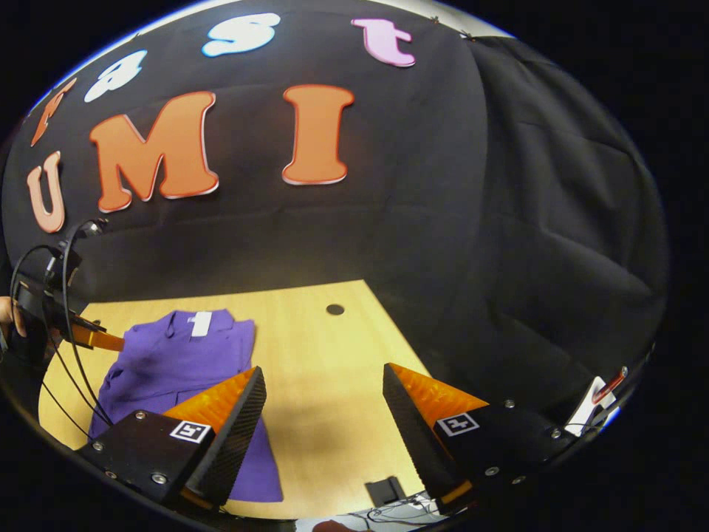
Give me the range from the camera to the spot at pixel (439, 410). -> Its depth is about 3.4 inches.
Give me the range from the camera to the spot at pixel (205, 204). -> Its depth is about 18.2 inches.
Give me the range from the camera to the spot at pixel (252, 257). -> Its depth is about 24.0 inches.
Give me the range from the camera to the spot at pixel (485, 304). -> Its depth is about 29.1 inches.
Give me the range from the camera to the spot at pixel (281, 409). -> Its depth is about 13.7 inches.
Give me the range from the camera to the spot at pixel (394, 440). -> Its depth is about 12.0 inches.
